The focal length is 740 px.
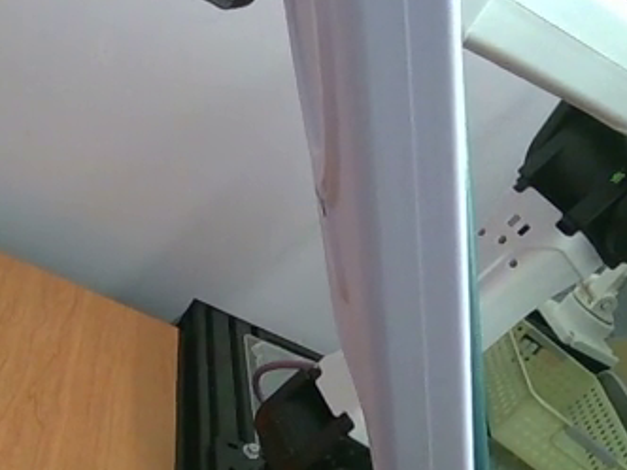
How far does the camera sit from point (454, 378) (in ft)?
0.27

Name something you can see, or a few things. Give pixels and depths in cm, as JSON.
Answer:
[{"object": "phone case", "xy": [380, 206], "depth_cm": 7.5}]

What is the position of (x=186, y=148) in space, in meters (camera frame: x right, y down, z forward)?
(-0.126, -0.085, 0.735)

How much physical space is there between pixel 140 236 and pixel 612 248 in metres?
0.49

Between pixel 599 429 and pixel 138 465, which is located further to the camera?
pixel 599 429

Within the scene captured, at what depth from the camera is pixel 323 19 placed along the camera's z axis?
0.07 m

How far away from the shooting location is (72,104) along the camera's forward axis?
0.70 meters

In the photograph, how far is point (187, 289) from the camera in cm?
81.2

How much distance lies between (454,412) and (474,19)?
26.4 cm

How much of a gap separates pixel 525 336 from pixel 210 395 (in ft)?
2.02

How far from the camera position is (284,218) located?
79.1cm

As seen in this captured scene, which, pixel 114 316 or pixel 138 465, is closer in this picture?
pixel 138 465

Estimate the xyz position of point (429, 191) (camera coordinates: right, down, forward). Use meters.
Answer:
(0.012, -0.004, 0.075)

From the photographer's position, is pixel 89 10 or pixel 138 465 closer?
pixel 138 465

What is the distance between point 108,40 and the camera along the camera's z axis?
676mm

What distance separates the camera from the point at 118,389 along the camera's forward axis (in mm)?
627

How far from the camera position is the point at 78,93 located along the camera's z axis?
2.275 feet

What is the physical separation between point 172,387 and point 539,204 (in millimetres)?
377
